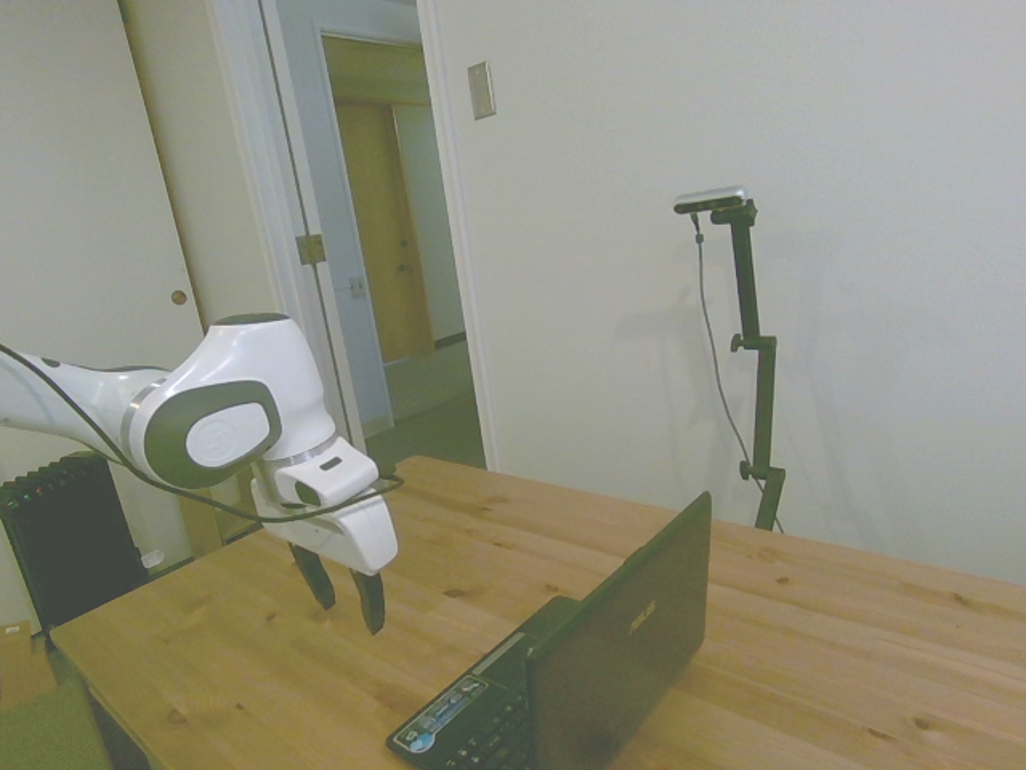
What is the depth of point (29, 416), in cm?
51.4
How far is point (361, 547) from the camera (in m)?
0.583
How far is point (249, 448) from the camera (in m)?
0.534
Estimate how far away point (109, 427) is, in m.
0.542
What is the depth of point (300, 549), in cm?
69.1
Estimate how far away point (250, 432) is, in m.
0.534
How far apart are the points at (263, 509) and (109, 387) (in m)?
0.207
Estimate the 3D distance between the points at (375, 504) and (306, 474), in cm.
7.0
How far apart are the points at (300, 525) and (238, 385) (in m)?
0.188
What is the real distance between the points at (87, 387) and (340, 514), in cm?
24.6
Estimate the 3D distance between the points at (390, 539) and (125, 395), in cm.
26.6
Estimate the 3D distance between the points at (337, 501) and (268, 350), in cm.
14.9
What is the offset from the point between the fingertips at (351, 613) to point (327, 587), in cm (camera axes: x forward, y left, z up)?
2.1, 3.3, 2.2
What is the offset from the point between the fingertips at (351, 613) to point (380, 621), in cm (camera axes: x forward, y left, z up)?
-2.9, -3.8, 0.2
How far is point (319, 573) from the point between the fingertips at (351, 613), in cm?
5.8
